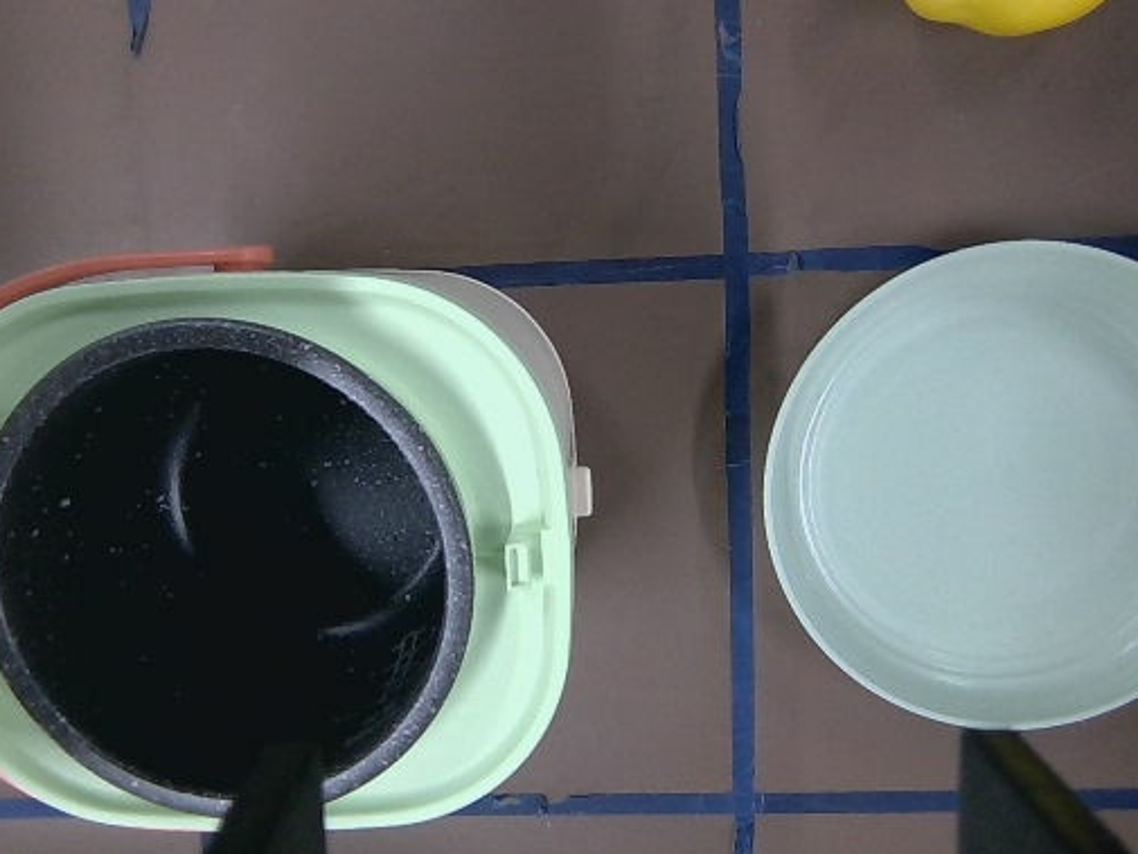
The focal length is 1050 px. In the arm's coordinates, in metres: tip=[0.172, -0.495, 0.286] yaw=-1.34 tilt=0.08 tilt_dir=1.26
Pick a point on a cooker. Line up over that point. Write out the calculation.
Cooker: pixel (260, 559)
Spot straight below the gripper: (631, 462)
Error right in the picture ≈ -0.138 m
Error up in the picture ≈ -0.022 m
Picture right, in the arm's axes = (cos(yaw), sin(yaw)) = (cos(-1.34), sin(-1.34)) = (0.229, -0.973)
Picture up, in the arm's axes = (-sin(yaw), cos(yaw)) = (0.973, 0.229)
Move = error right * picture right + error up * picture up = -0.138 * (0.229, -0.973) + (-0.022) * (0.973, 0.229) = (-0.053, 0.129) m
Target = tip + move = (0.172, -0.495) + (-0.053, 0.129) = (0.119, -0.366) m
Distance to move = sqrt((-0.053)^2 + 0.129^2) = 0.139 m
Already lined up (within 0.02 m)? 0.139 >= 0.02, so no
